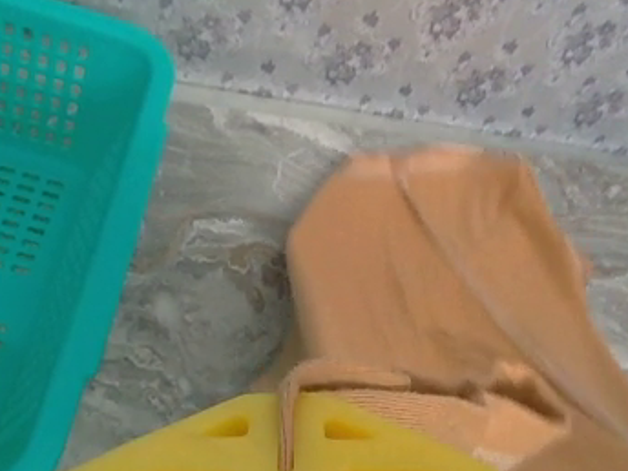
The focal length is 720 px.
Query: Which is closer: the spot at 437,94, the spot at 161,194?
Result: spot at 161,194
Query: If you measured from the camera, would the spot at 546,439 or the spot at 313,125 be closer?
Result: spot at 546,439
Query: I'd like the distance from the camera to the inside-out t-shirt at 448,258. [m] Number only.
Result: 0.489
